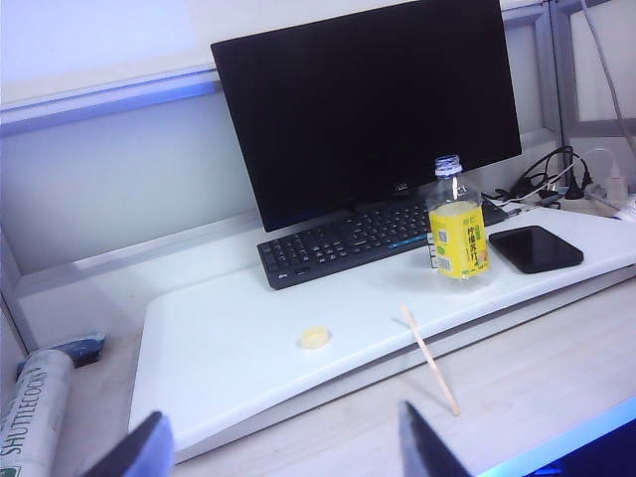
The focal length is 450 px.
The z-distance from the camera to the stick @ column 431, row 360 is 50.6 centimetres.
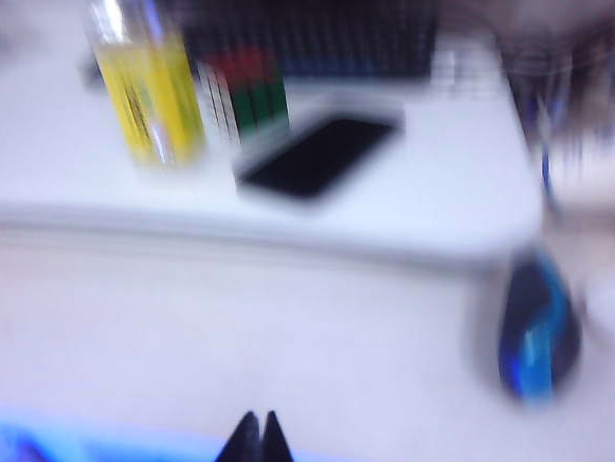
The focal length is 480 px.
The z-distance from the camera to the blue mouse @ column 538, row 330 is 24.5 centimetres.
